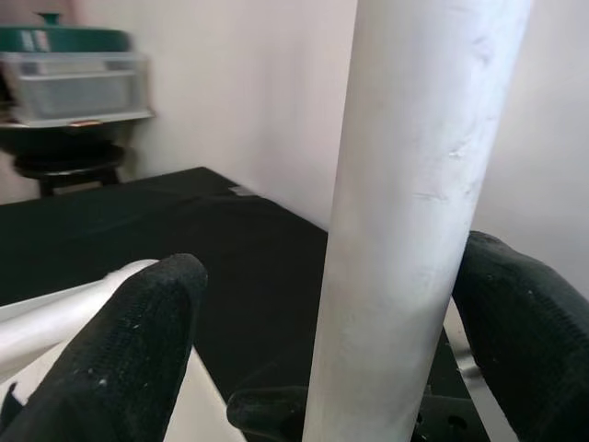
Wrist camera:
**Question:** Given the leg at (414,212) and point (71,65), return the one closer to the camera.
1: point (71,65)
2: the leg at (414,212)
**Answer:** 2

**Question:** So how far away from us is point (524,366) in this picture?
1: 30 centimetres
2: 7 centimetres
3: 14 centimetres
4: 63 centimetres
**Answer:** 2

**Question:** Please compute the straight-line distance between point (71,65) and the leg at (414,212).
1: 25 centimetres
2: 102 centimetres
3: 63 centimetres
4: 39 centimetres
**Answer:** 2

**Question:** How much more remote from the camera is point (36,75) than point (466,172)?
1: 76 centimetres
2: 115 centimetres
3: 50 centimetres
4: 175 centimetres
**Answer:** 1

**Question:** Can you tell if point (218,166) is closer to the camera than point (454,212)?
1: No
2: Yes
**Answer:** 1

**Question:** Distance of point (359,394) from the lens?
1: 5 centimetres
2: 8 centimetres
3: 2 centimetres
4: 3 centimetres
**Answer:** 2

**Question:** how far between point (524,366) and point (359,394)
1: 3 centimetres
2: 2 centimetres
3: 10 centimetres
4: 6 centimetres
**Answer:** 1

